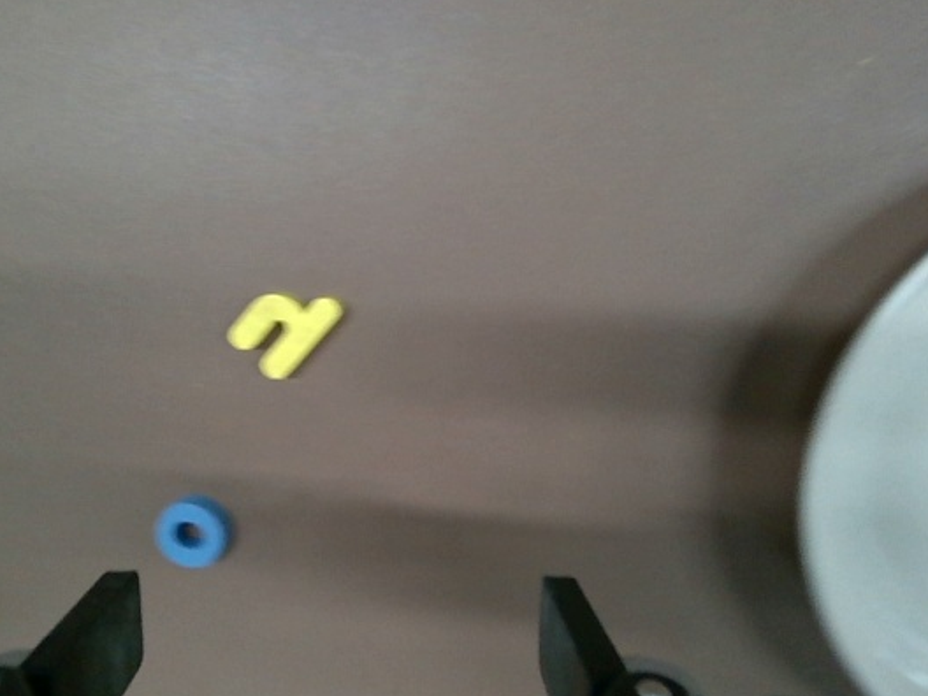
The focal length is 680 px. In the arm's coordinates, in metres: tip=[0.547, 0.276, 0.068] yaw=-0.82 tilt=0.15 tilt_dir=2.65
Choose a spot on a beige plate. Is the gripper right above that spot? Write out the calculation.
Beige plate: pixel (897, 535)
Spot straight below the gripper: (388, 481)
Error right in the picture ~ 0.159 m
Error up in the picture ~ -0.009 m
Picture right, in the arm's axes = (cos(yaw), sin(yaw)) = (cos(-0.82), sin(-0.82)) = (0.682, -0.731)
Picture up, in the arm's axes = (-sin(yaw), cos(yaw)) = (0.731, 0.682)
Move = error right * picture right + error up * picture up = 0.159 * (0.682, -0.731) + (-0.009) * (0.731, 0.682) = (0.102, -0.122) m
Target = tip + move = (0.547, 0.276) + (0.102, -0.122) = (0.649, 0.154) m
Length of the move = sqrt(0.102**2 + (-0.122)**2) = 0.159 m
Lined up (within 0.02 m)? 0.159 >= 0.02, so no
